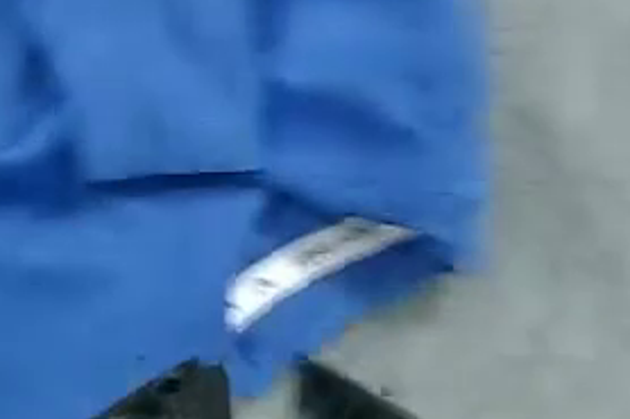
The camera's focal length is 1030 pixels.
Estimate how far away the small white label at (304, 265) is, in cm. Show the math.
True size ≈ 4.9 cm
Edge pixels: (227, 308), (380, 224)
Size in pixels = √((380 − 227)² + (308 − 224)²) = 175 px
Distance from the camera = focal length × true size / size in pixels = 1030 × 4.9 / 175 = 28.8 cm
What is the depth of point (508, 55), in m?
0.291
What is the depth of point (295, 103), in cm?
28.1
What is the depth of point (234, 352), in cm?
28.5
